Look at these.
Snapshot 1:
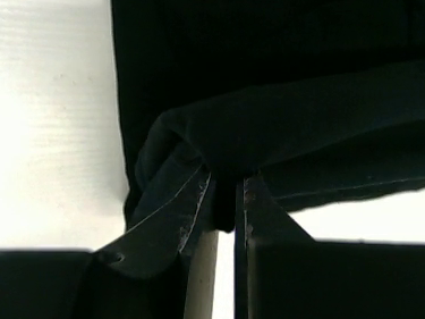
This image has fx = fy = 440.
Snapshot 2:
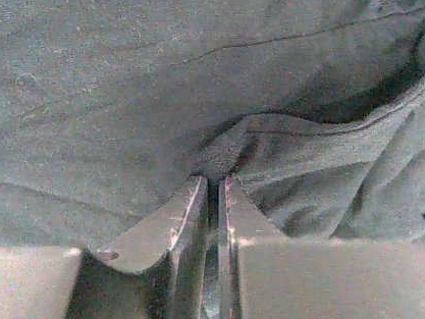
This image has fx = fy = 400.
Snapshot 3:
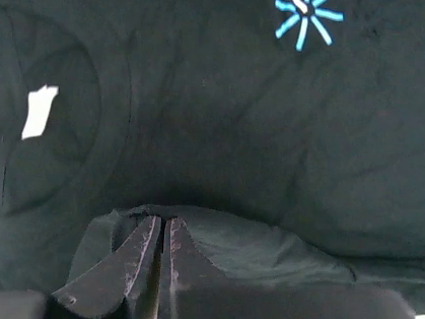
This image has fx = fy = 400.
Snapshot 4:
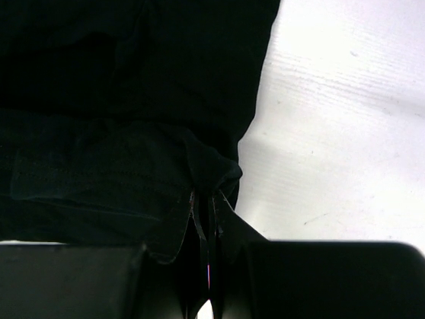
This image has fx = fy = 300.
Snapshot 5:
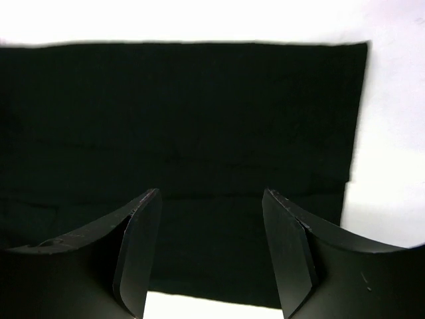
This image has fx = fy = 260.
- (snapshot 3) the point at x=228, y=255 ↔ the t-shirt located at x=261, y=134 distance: 9.5 cm
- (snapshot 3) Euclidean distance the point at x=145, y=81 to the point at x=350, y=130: 15.9 cm
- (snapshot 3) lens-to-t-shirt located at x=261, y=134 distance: 29.8 cm
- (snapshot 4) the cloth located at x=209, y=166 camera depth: 21.1 cm
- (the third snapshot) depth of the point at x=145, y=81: 27.1 cm
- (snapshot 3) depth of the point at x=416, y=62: 30.9 cm
